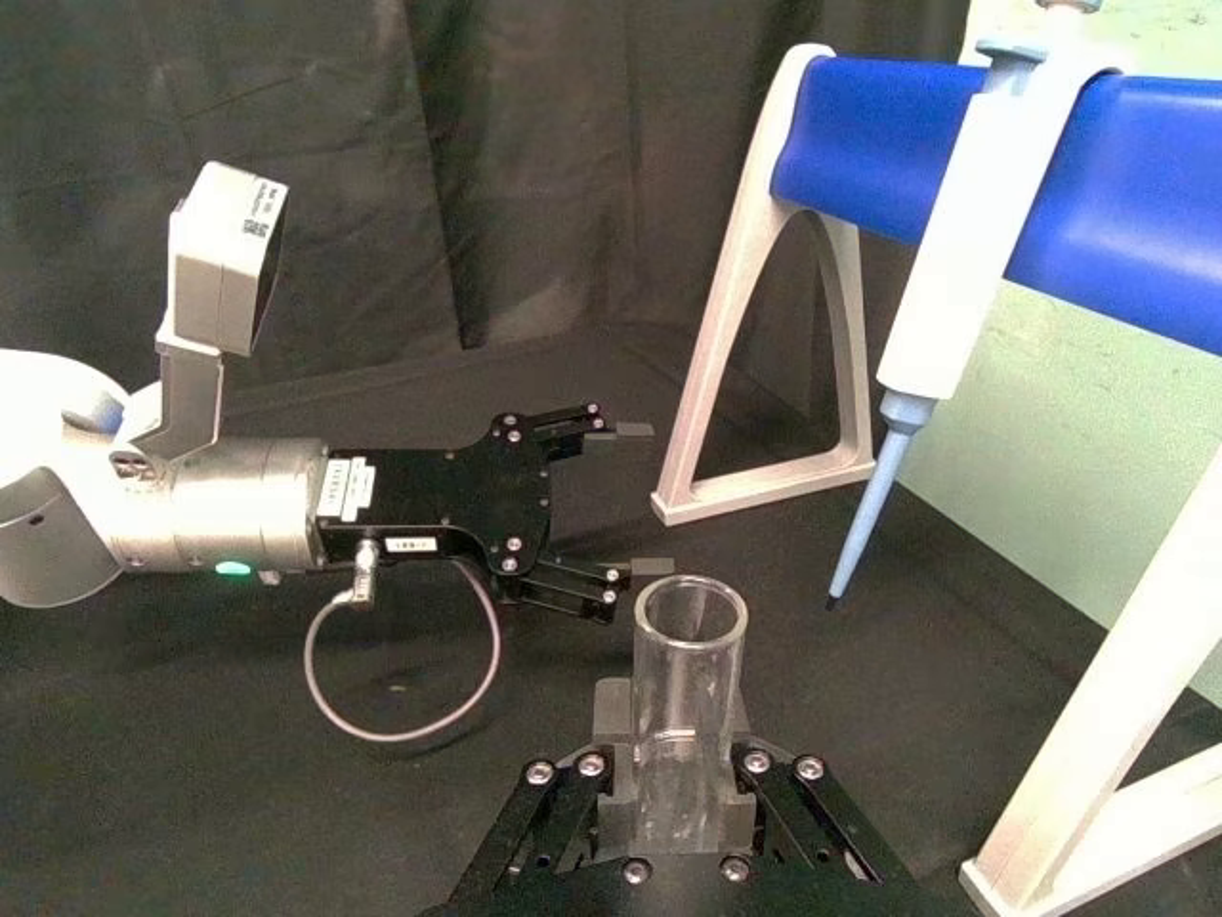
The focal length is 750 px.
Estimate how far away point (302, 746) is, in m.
0.349
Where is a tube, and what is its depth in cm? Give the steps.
Location: (690, 616)
Opposite edges: (633, 711), (730, 717)
Size in pixels = √((730 - 633)² + (717 - 711)²) = 97 px
Physical size ≈ 1.8 cm
Depth = focal length × physical size / size in pixels = 750 × 1.8 / 97 = 13.9 cm
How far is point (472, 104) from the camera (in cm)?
64.2
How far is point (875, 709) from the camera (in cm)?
37.1
